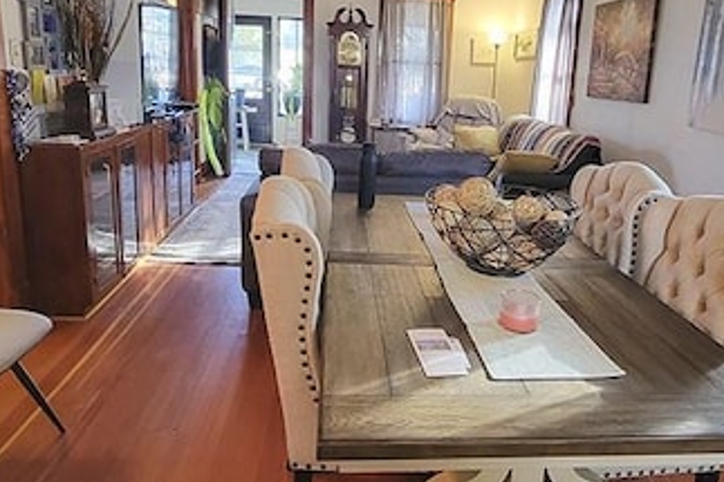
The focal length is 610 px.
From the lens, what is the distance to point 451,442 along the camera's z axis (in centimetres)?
106

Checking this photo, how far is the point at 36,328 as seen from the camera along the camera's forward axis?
2.18 metres

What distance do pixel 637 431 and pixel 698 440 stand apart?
108 millimetres

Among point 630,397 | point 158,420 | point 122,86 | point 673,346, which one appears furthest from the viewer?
point 122,86

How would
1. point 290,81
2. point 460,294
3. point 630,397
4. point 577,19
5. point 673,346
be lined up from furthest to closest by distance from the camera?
1. point 290,81
2. point 577,19
3. point 460,294
4. point 673,346
5. point 630,397

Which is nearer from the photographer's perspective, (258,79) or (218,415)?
(218,415)

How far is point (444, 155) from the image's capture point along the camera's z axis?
147 inches

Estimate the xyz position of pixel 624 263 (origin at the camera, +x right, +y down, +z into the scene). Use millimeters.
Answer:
(930, 75, 2107)

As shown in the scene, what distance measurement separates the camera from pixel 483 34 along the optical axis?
7.33 metres

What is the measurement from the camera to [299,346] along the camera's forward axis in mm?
1481

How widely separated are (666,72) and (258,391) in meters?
3.21

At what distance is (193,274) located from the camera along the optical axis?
3.93m

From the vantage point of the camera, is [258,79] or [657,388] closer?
[657,388]

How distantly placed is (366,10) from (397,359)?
6.53 m

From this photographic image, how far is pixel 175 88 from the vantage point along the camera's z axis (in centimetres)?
558

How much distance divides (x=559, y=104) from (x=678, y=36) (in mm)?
2054

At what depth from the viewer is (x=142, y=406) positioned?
251 cm

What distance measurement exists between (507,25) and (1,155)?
603cm

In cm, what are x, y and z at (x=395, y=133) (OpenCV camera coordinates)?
(40, -120, 669)

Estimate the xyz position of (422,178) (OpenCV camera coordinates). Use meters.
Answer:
(0.38, -0.39, 3.69)

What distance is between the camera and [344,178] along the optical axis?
3739 millimetres

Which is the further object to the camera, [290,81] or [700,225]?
[290,81]

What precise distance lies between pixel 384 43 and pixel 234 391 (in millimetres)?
5508
